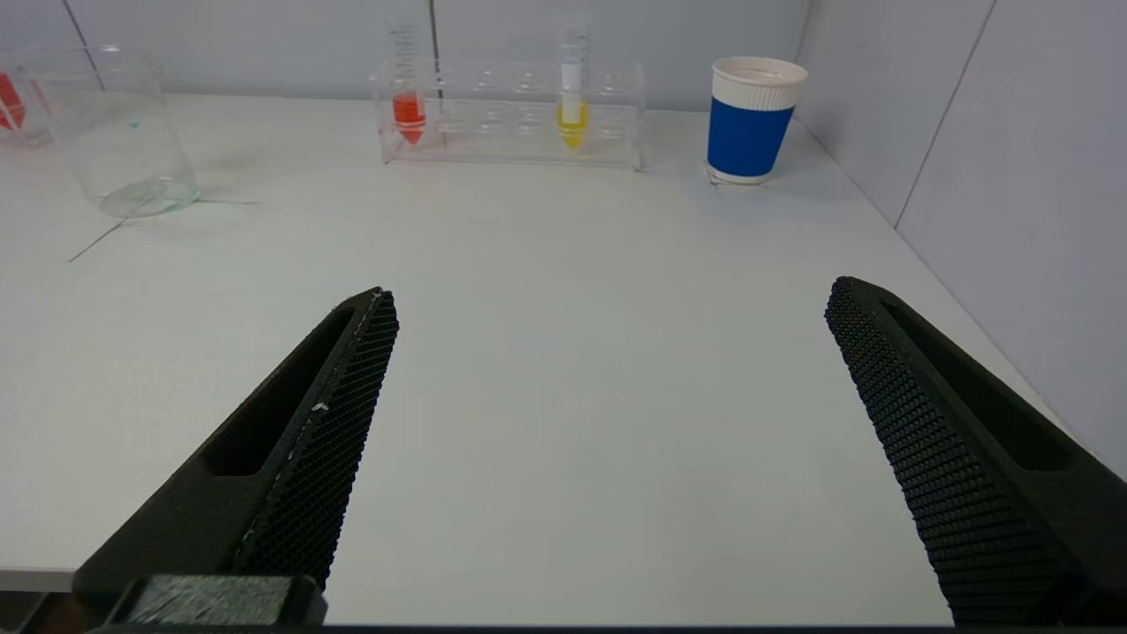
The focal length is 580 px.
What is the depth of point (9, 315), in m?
0.337
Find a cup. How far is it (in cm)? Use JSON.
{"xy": [757, 82], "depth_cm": 44.5}
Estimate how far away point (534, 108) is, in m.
0.636
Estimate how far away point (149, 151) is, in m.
0.418
